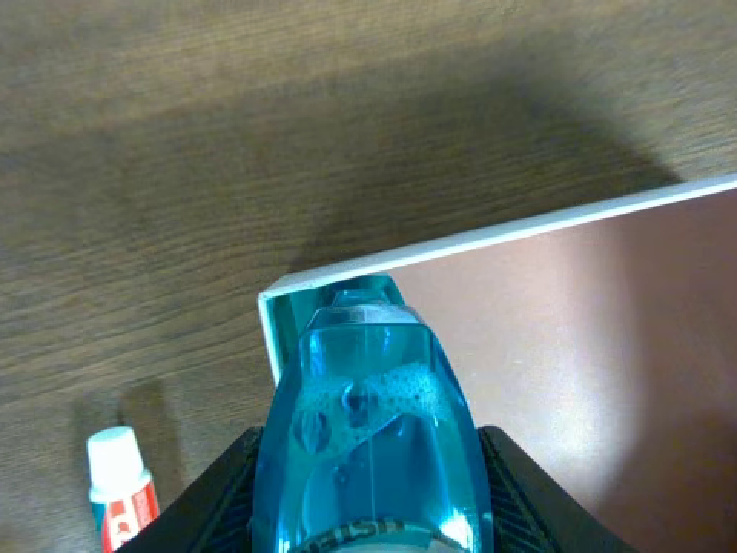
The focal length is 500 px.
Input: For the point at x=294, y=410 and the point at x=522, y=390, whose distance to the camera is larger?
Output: The point at x=522, y=390
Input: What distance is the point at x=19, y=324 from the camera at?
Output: 8.1in
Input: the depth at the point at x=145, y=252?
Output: 8.2in
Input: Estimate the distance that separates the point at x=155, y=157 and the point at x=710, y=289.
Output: 10.1in
